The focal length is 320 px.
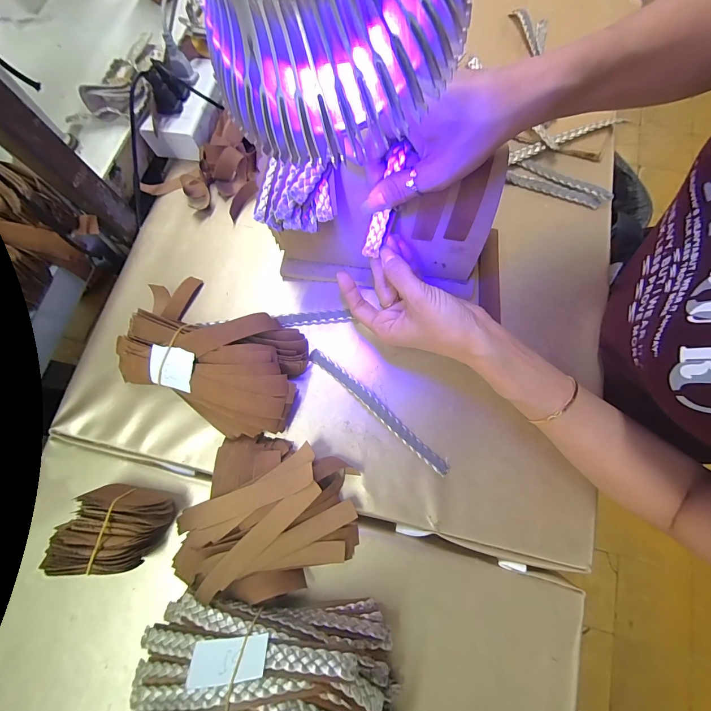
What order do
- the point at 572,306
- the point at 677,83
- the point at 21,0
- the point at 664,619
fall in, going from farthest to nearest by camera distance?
the point at 664,619 > the point at 21,0 > the point at 572,306 > the point at 677,83

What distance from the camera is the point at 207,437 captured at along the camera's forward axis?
314 millimetres

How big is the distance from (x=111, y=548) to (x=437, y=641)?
284mm

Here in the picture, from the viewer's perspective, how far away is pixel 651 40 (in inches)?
8.18

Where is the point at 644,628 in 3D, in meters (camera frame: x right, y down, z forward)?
(0.728, 0.689, 0.815)

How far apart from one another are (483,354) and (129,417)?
0.34 metres

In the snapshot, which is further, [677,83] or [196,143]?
[196,143]

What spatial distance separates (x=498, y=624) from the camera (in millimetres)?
282

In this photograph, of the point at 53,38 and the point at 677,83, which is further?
the point at 53,38

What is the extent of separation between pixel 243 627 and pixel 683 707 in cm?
122.4

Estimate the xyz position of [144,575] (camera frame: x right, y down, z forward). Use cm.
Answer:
(-18.9, 19.7, 29.0)

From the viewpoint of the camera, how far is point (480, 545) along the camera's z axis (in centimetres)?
29.2

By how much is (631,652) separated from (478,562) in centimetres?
93.3

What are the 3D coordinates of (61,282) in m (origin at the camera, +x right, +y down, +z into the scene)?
(-0.305, -0.076, 0.336)

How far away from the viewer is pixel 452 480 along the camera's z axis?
30.6 cm

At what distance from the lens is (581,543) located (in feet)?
0.95

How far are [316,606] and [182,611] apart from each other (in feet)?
0.35

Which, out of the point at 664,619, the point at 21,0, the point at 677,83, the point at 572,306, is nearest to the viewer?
the point at 677,83

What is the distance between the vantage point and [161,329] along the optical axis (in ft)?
0.98

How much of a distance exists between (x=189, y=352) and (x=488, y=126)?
0.937 ft

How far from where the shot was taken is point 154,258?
14.26 inches

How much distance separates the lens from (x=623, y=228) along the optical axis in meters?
0.38

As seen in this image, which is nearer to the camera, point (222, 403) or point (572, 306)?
point (222, 403)
